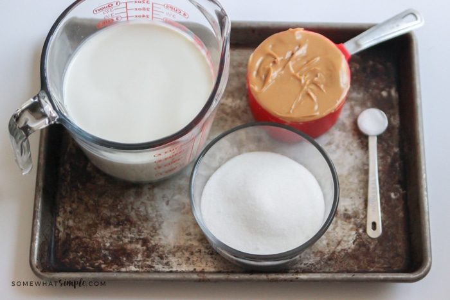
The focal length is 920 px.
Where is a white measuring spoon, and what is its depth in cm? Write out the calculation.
Location: (373, 129)
Opposite edges: (373, 108), (374, 237)
Size in the image = sqrt((374 - 373)^2 + (237 - 108)^2) = 129 px
Actual size ≈ 10.5 cm
Distance = focal length * actual size / size in the image = 920 * 10.5 / 129 = 74.9 cm
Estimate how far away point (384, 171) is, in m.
0.75
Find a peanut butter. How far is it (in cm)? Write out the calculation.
Location: (298, 76)
Opposite edges: (248, 65), (348, 85)
Size in the image = sqrt((348 - 248)^2 + (85 - 65)^2) = 102 px
Actual size ≈ 8.2 cm
Distance = focal length * actual size / size in the image = 920 * 8.2 / 102 = 74.0 cm
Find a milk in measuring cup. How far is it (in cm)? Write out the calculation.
Location: (139, 96)
Opposite edges: (128, 23), (152, 180)
Size in the image = sqrt((152 - 128)^2 + (180 - 23)^2) = 159 px
Actual size ≈ 12.1 cm
Distance = focal length * actual size / size in the image = 920 * 12.1 / 159 = 70.0 cm
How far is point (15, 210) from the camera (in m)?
0.75
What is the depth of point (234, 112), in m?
0.77
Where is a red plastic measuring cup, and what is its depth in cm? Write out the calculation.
Location: (347, 50)
Opposite edges: (260, 121), (415, 10)
Size in the image = sqrt((415 - 260)^2 + (121 - 10)^2) = 191 px
Actual size ≈ 15.7 cm
Distance = focal length * actual size / size in the image = 920 * 15.7 / 191 = 75.6 cm
